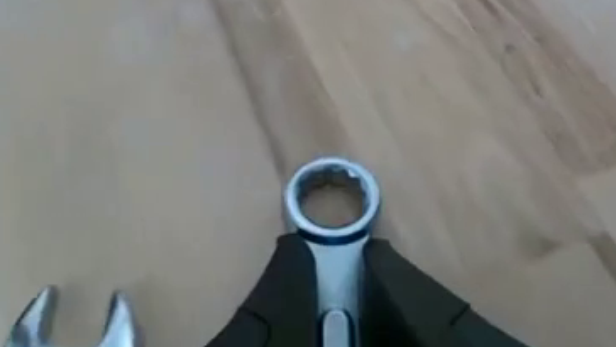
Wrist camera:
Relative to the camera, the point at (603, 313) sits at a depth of 0.078m.
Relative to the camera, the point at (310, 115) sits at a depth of 0.088m.
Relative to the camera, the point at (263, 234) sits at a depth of 0.081m.
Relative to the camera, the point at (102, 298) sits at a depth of 0.075m.
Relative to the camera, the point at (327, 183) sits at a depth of 0.083m.
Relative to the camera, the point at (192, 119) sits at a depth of 0.088m.
